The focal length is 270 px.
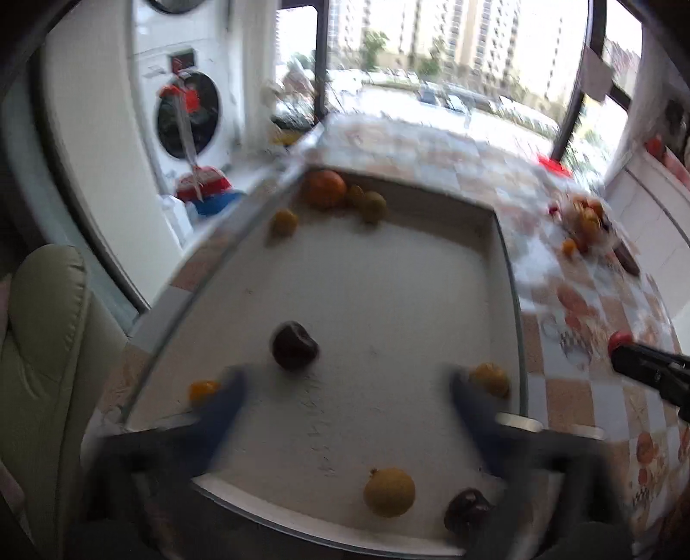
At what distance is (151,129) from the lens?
2.476 ft

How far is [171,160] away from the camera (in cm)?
96.0

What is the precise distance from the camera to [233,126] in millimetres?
1389

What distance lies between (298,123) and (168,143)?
80.2 centimetres

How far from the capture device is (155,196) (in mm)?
690

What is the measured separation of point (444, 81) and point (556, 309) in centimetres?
321.3

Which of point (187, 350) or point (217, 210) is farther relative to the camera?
point (217, 210)

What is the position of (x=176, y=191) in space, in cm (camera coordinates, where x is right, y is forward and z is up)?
(-81.9, 100.9, 49.2)

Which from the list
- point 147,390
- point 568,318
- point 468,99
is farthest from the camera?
point 468,99

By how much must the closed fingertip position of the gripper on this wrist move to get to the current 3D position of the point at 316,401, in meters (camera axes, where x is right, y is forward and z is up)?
(-0.017, 0.013, -0.027)

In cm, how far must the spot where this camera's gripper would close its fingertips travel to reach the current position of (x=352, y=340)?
4.1

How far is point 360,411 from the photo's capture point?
0.14 metres

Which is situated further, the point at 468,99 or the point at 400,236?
the point at 468,99

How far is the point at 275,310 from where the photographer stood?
0.18 metres

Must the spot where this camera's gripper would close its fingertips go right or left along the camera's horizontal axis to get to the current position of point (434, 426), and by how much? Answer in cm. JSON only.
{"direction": "right", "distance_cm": 5.1}

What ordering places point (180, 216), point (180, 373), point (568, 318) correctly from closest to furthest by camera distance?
point (180, 373), point (568, 318), point (180, 216)

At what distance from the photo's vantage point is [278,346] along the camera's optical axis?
14.2 cm

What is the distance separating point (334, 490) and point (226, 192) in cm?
126.3

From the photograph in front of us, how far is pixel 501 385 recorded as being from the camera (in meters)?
0.13

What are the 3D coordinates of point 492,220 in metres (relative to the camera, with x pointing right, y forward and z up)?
(0.147, 0.233, 0.075)

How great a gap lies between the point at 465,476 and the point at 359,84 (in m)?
3.32

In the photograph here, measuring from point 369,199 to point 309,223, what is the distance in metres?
0.07

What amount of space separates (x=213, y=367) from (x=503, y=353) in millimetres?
192

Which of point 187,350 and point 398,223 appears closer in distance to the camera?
point 187,350

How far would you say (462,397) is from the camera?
0.287ft

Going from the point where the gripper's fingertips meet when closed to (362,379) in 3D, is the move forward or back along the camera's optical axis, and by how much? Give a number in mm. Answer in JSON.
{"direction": "forward", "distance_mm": 23}

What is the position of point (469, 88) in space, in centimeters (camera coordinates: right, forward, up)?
(136.9, 208.2, 232.3)
